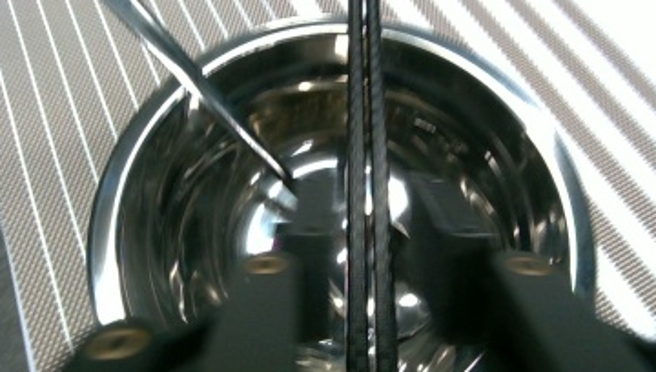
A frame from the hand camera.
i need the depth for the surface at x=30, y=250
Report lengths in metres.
That's 0.157 metres.
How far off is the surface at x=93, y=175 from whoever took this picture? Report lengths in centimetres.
I'd estimate 16.9 centimetres.
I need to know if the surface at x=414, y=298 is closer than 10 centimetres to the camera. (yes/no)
No
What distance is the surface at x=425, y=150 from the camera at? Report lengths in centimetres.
It's roughly 14.4 centimetres from the lens.
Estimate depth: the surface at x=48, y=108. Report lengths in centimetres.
Looks like 18.1 centimetres.
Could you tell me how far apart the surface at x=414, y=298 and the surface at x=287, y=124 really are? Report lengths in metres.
They're about 0.073 metres apart.
